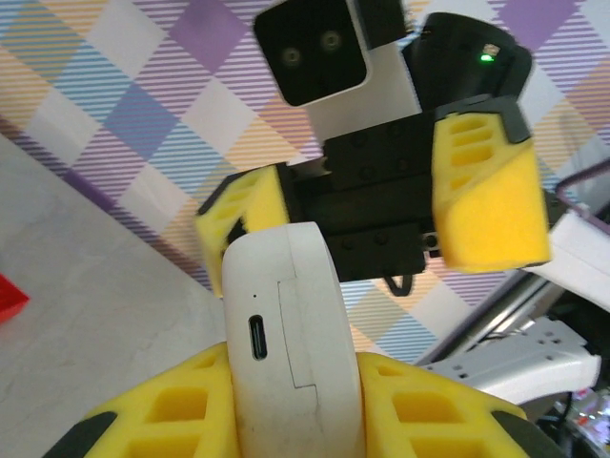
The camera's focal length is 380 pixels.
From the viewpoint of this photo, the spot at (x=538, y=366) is thirty-five centimetres away.
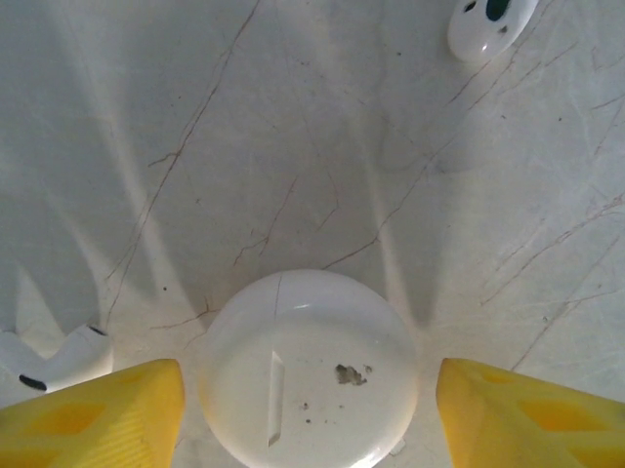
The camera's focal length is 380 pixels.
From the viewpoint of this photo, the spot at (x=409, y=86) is nine centimetres away.
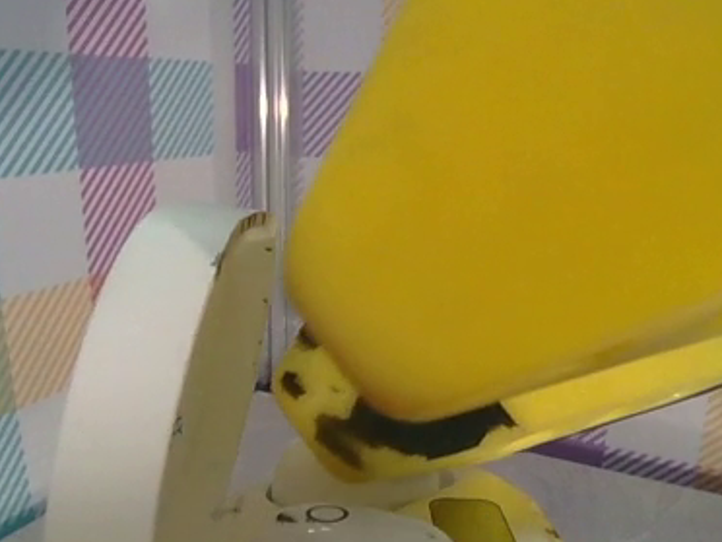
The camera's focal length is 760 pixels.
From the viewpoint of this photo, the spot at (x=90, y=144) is sixty-three centimetres away.
